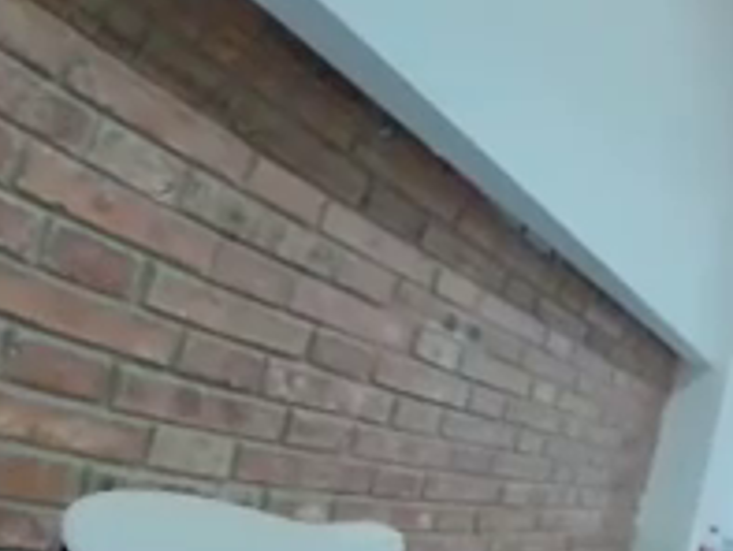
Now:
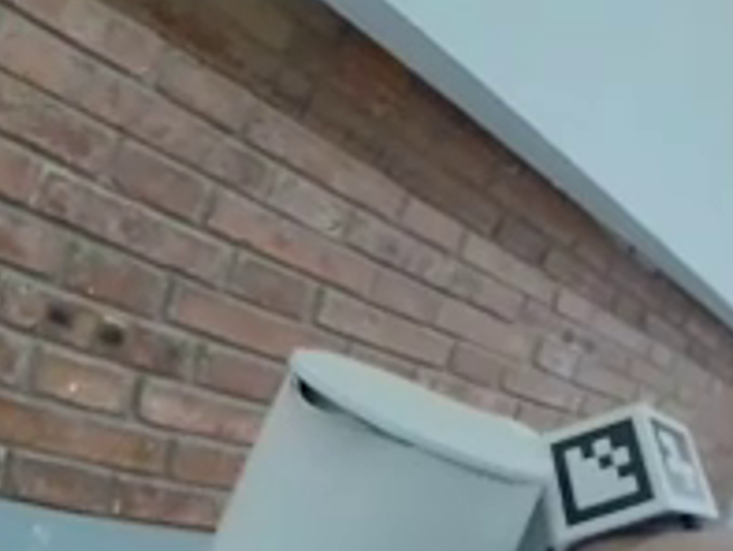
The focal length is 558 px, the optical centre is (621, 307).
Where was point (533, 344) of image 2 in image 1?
[410, 331]
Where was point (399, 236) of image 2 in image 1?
[246, 203]
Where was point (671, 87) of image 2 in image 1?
[568, 51]
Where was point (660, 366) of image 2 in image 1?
[557, 356]
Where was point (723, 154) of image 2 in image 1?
[624, 128]
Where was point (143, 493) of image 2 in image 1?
out of view
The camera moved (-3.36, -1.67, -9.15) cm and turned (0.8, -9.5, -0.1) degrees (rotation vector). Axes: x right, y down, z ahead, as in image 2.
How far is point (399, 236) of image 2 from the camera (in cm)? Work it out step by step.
Match in image 1: (246, 203)
Lens distortion: too large to triangulate
Estimated depth ≈ 77.1 cm
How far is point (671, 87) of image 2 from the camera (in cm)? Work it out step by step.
Match in image 1: (568, 51)
Lens distortion: too large to triangulate
Estimated depth ≈ 105.2 cm
